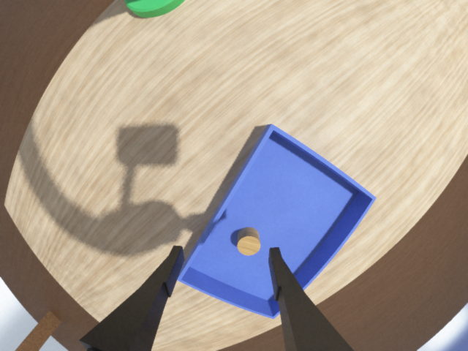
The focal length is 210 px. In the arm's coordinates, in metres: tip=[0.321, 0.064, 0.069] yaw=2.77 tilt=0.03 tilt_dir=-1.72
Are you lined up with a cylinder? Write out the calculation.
Cylinder: at (248, 241)
Going straight down, the gripper lands at: (232, 202)
Offset right in the picture ~ 0.019 m
Offset up in the picture ~ -0.039 m
Picture right, in the arm's axes = (cos(yaw), sin(yaw)) = (cos(2.77), sin(2.77)) = (-0.932, 0.363)
Picture up, in the arm's axes = (-sin(yaw), cos(yaw)) = (-0.363, -0.932)
Move = offset right * picture right + offset up * picture up = 0.019 * (-0.932, 0.363) + (-0.039) * (-0.363, -0.932) = (-0.004, 0.043) m
Goal = tip + move = (0.321, 0.064) + (-0.004, 0.043) = (0.317, 0.107) m
Length of the move = sqrt((-0.004)**2 + 0.043**2) = 0.043 m
Lined up (within 0.02 m)? 0.043 >= 0.02, so no
